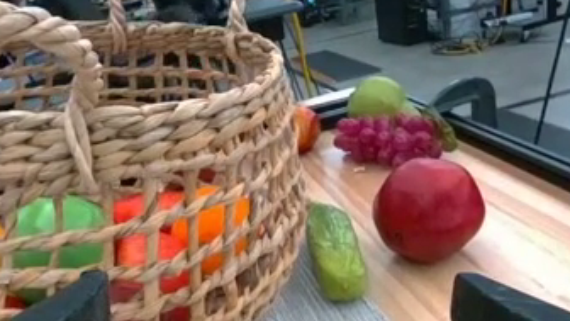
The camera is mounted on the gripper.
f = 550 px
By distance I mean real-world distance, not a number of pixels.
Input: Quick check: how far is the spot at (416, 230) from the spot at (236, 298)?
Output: Approximately 184 mm.
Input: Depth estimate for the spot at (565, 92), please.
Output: Approximately 3386 mm.
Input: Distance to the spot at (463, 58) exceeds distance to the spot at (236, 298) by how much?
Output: Approximately 4215 mm.
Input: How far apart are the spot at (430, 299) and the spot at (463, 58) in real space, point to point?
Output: Approximately 4393 mm.
